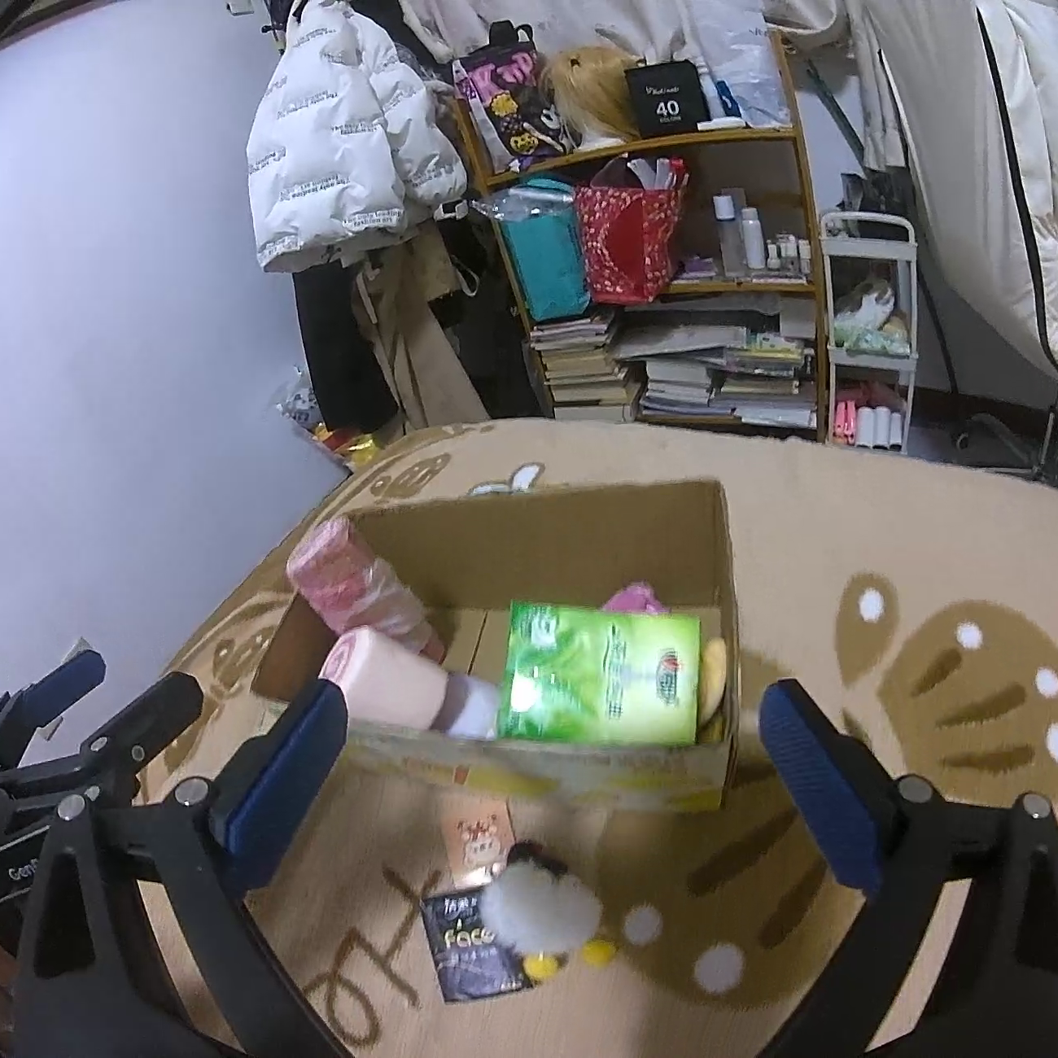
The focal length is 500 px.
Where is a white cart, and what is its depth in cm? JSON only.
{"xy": [902, 251], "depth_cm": 64.4}
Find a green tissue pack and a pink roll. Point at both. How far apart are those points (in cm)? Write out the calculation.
Green tissue pack: at (589, 677), depth: about 18.1 cm
Pink roll: at (391, 684), depth: about 22.5 cm
Offset across the image: about 9.3 cm
Depth offset = 22.5 - 18.1 = 4.4 cm
Distance = sqrt(offset across the image^2 + depth offset^2) = sqrt(9.3^2 + 4.4^2) = 10.3 cm
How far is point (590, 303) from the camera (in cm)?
108.8
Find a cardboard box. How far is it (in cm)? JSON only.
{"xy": [548, 545], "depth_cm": 31.0}
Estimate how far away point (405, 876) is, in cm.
24.3
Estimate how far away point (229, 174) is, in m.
0.860
